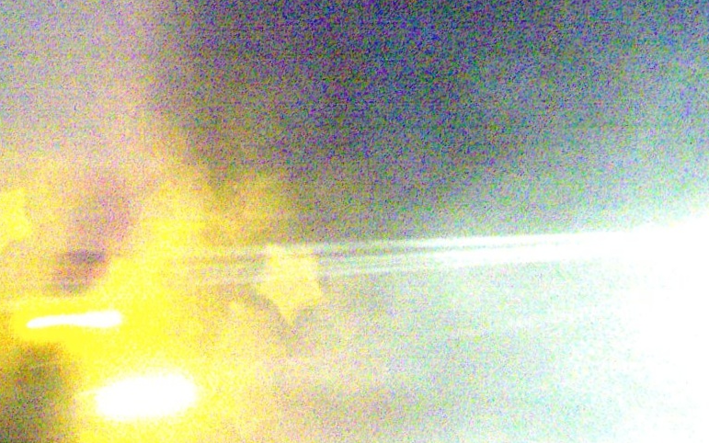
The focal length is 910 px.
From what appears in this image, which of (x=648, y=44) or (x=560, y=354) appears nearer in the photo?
(x=560, y=354)

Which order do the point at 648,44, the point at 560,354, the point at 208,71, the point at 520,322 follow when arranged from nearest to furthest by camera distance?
the point at 560,354
the point at 520,322
the point at 208,71
the point at 648,44

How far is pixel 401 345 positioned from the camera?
31.2ft

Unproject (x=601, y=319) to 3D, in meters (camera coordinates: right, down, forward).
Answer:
(3.01, 1.17, 12.37)

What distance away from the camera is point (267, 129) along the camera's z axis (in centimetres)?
485

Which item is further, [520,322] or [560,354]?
[520,322]

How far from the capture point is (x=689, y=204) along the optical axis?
5523 centimetres

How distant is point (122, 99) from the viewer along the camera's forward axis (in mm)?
16639

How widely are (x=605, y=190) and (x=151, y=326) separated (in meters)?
48.1

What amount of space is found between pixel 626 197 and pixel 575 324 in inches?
1836

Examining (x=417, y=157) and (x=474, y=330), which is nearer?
(x=474, y=330)

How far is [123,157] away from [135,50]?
22589 mm

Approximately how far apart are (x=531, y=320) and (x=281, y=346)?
4.04 metres

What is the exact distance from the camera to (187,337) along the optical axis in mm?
9539

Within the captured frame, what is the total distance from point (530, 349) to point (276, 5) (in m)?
6.02

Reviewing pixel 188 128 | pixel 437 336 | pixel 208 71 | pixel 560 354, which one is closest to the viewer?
pixel 560 354

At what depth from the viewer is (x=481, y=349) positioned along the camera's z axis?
9.53 meters

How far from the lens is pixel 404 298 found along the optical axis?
46.3 ft

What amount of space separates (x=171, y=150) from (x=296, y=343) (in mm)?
32139

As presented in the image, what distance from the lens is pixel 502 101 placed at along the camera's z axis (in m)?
56.1

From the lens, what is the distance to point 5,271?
337cm

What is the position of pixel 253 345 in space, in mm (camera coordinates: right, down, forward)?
(-1028, 1195, 9199)

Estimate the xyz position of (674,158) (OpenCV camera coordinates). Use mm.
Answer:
(17202, -3380, 55115)
